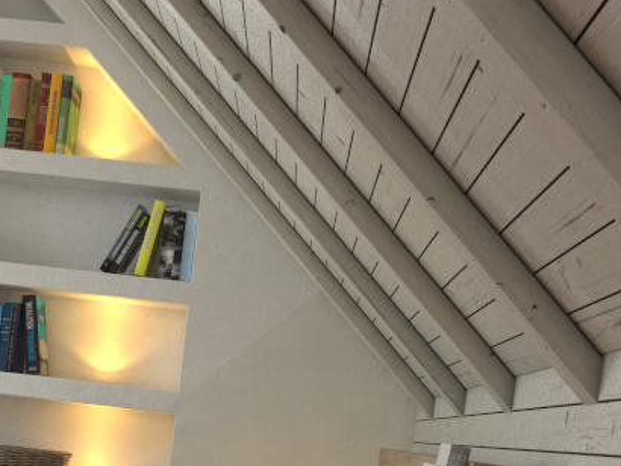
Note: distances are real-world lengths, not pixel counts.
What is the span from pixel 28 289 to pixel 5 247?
20 cm

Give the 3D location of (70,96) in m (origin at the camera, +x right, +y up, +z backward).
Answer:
(-0.71, 0.40, -3.98)

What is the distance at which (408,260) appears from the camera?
2.19 meters

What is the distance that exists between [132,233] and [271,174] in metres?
1.20

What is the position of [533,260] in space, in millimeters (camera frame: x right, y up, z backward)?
(252, -34, -1541)

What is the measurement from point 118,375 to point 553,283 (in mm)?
2667

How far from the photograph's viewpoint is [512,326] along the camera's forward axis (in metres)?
1.90

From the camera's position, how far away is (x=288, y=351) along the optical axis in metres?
3.85

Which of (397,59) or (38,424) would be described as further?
(38,424)

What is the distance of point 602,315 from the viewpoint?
1450 millimetres

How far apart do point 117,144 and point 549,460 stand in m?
2.58

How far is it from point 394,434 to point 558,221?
8.32ft

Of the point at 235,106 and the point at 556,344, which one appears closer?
the point at 556,344

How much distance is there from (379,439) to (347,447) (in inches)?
3.7

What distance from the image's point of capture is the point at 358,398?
383 cm

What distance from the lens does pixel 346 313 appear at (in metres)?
3.38

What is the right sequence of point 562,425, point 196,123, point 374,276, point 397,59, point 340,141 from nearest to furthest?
point 397,59
point 562,425
point 340,141
point 374,276
point 196,123

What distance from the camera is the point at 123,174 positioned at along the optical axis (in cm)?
392

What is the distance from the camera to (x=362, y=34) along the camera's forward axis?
1.50 meters

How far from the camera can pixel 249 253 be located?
3.89 m

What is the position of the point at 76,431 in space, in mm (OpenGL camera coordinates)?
(-715, -606, -4005)

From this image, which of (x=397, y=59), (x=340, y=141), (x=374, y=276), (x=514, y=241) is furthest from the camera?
(x=374, y=276)

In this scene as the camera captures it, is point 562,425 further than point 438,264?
No
